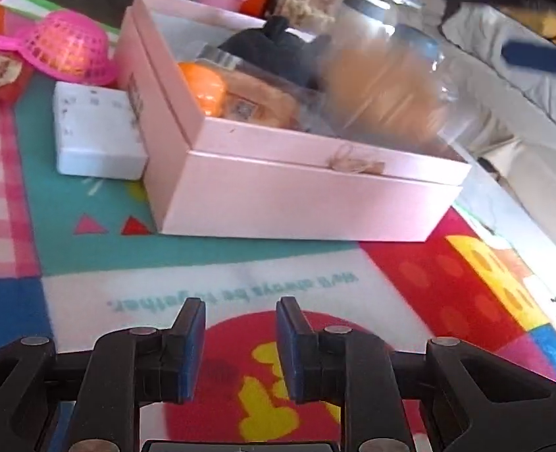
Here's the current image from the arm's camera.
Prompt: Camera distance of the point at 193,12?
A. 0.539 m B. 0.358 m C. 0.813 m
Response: B

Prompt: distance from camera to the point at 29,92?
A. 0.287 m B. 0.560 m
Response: A

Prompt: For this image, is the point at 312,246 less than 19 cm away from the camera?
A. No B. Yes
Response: A

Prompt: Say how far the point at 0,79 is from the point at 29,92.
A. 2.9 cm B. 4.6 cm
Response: A

